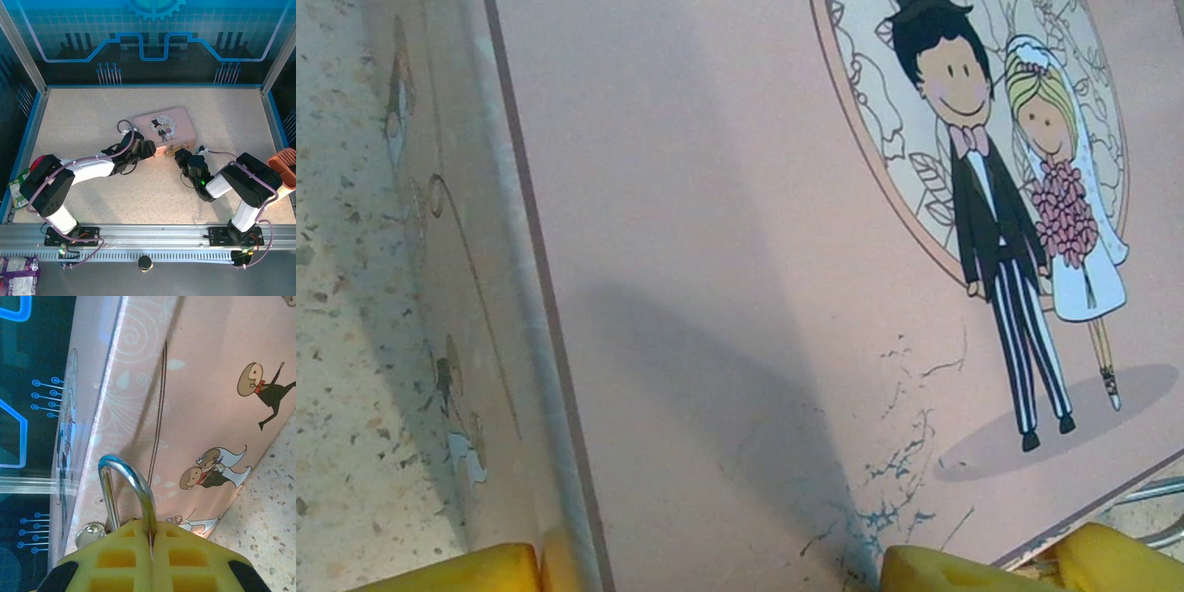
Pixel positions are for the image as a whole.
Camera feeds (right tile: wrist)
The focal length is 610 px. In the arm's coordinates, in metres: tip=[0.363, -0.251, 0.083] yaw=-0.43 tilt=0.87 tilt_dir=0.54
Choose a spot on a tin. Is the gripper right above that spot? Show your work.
Tin: at (715, 294)
Going straight down, the gripper lands at: (707, 578)
Offset right in the image ≈ -0.007 m
Offset up in the image ≈ 0.041 m
Image right, in the arm's axes = (cos(yaw), sin(yaw)) = (cos(-0.43), sin(-0.43)) = (0.909, -0.417)
Image up, in the arm's axes = (-sin(yaw), cos(yaw)) = (0.417, 0.909)
Move = offset right × image right + offset up × image up = -0.007 × (0.909, -0.417) + 0.041 × (0.417, 0.909) = (0.011, 0.040) m
New position = tip + move = (0.363, -0.251) + (0.011, 0.040) = (0.374, -0.211) m
Distance to move = √(0.011² + 0.040²) = 0.041 m
Lined up (within 0.02 m)? 0.041 ≥ 0.02, so no
